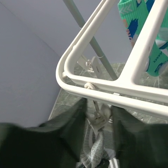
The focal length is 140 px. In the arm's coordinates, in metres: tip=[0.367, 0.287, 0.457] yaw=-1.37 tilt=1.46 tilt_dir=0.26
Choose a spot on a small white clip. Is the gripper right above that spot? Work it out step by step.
Small white clip: at (99, 118)
Where the gripper would land: (98, 100)
Gap right in the picture ~ -0.003 m
Gap up in the picture ~ -0.018 m
Picture right, in the arm's axes = (cos(yaw), sin(yaw)) = (cos(-1.37), sin(-1.37)) = (0.199, -0.980)
Picture up, in the arm's axes = (-sin(yaw), cos(yaw)) = (0.980, 0.199)
Move = gap right * picture right + gap up * picture up = -0.003 * (0.199, -0.980) + (-0.018) * (0.980, 0.199) = (-0.018, -0.001) m
Goal = tip + move = (0.367, 0.287) + (-0.018, -0.001) = (0.349, 0.286) m
Length of the move = sqrt((-0.018)**2 + (-0.001)**2) = 0.018 m
Lined up (within 0.02 m)? 0.018 < 0.02, so yes
